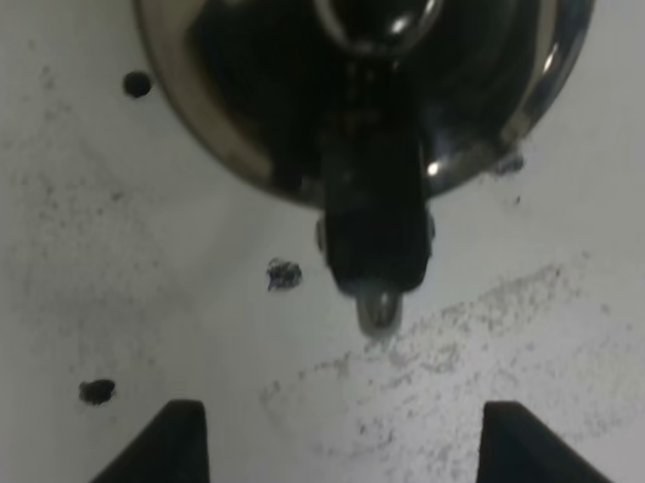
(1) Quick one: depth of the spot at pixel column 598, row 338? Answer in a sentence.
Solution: The camera is 21.9 centimetres from the spot at pixel column 598, row 338.
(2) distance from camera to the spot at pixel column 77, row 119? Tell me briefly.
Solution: 20.9 centimetres or so.
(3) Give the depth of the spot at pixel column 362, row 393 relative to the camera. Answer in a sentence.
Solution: That's 22.0 centimetres.
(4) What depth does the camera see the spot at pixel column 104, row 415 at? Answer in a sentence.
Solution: The camera is 22.4 centimetres from the spot at pixel column 104, row 415.
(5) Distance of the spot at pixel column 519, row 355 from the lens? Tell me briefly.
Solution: 21.9 centimetres from the camera.
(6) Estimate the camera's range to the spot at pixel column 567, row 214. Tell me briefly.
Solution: Around 21.3 centimetres.
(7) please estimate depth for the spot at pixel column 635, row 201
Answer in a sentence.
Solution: That's 21.4 centimetres.
